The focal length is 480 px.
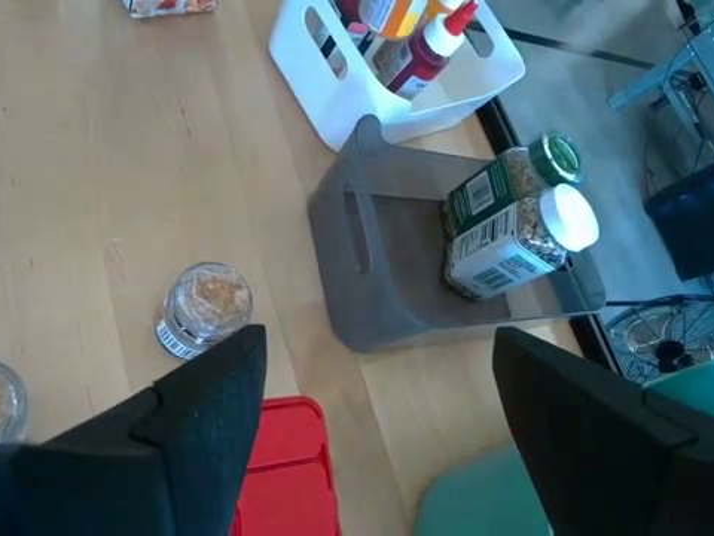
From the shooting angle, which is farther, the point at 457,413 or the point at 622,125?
the point at 622,125

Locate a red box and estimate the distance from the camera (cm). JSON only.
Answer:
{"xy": [280, 456], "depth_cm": 18.9}

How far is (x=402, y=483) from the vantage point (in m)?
0.304

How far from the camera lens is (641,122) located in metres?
2.949

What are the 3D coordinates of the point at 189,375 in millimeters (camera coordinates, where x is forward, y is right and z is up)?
(77, -27, -17)

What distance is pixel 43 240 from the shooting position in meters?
0.247

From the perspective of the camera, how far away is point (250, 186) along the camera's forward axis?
1.080 feet

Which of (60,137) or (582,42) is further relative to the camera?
(582,42)

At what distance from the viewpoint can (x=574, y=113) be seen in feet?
8.311

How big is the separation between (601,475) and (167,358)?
0.766ft

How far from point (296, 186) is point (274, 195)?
0.071 feet

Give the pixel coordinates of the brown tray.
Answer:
(386, 237)

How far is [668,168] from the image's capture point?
288.9 centimetres

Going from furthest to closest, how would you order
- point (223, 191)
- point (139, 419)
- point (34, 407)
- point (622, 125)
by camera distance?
1. point (622, 125)
2. point (223, 191)
3. point (34, 407)
4. point (139, 419)

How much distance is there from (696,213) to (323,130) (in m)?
2.649

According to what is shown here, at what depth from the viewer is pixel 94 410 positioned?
23.1cm

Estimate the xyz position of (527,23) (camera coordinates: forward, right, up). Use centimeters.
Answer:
(266.8, 93.6, 134.8)

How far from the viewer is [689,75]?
9.243 ft

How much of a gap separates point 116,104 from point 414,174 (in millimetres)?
214
